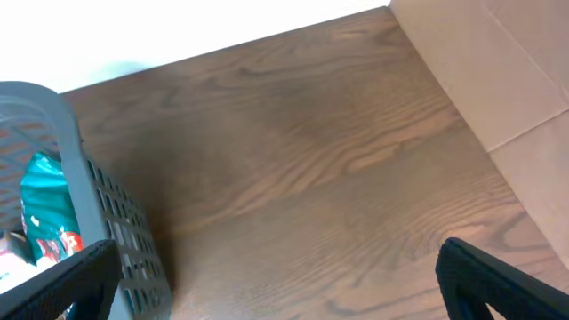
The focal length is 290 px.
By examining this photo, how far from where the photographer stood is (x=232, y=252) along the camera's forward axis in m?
0.478

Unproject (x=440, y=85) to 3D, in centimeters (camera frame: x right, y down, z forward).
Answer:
(34.2, -15.8, 61.8)

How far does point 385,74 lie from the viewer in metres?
0.622

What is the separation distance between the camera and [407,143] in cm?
56.4

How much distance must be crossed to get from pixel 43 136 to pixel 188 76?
32.7cm

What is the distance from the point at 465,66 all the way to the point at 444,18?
4.04 inches

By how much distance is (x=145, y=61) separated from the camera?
586mm

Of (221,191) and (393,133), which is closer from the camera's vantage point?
(221,191)

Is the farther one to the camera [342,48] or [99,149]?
[342,48]

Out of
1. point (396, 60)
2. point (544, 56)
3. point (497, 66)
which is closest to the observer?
point (544, 56)

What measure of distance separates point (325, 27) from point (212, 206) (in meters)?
0.474

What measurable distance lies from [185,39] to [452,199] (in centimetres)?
59.6

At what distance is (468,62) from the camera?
1.770 feet

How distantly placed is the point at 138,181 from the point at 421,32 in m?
0.654

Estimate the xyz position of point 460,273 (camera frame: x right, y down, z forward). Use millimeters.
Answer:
(52, 34, 84)

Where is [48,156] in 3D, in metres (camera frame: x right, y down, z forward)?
(-0.223, -0.002, 0.273)

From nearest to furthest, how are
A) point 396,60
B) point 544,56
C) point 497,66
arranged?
point 544,56 → point 497,66 → point 396,60

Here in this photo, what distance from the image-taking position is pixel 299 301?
0.455 m

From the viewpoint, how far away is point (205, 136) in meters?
0.552

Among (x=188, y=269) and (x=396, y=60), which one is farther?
(x=396, y=60)

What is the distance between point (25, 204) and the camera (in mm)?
276

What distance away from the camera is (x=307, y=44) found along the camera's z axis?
2.106 ft

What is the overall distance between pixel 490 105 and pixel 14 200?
79.1cm
